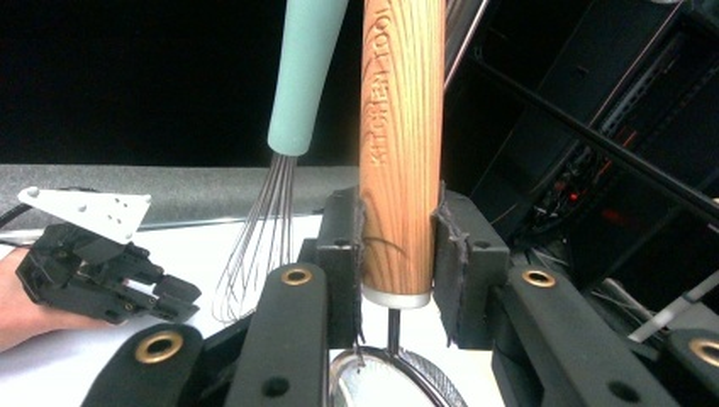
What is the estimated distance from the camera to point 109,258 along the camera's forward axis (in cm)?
28.7

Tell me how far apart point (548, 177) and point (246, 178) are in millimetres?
1164

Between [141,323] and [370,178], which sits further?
[141,323]

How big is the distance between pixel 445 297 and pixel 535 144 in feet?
4.841

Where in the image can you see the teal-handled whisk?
[300, 77]

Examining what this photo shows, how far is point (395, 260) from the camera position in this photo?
3.70 inches

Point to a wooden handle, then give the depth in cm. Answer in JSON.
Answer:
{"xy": [402, 128], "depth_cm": 9.3}

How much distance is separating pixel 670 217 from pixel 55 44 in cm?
191.8

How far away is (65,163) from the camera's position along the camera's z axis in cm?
115.4

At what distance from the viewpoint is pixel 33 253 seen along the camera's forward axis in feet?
0.886

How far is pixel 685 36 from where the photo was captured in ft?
4.774

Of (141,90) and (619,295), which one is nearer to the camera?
(141,90)

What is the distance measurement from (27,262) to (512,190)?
1496 mm

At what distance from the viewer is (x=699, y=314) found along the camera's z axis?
1.239 m

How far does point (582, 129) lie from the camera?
3.235 feet

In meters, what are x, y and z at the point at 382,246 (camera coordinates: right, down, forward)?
(0.006, 0.011, 0.095)

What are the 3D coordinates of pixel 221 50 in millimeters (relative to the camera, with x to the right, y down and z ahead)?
(-418, -472, 1119)

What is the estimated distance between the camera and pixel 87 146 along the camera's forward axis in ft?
3.753

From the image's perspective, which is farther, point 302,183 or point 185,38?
point 302,183
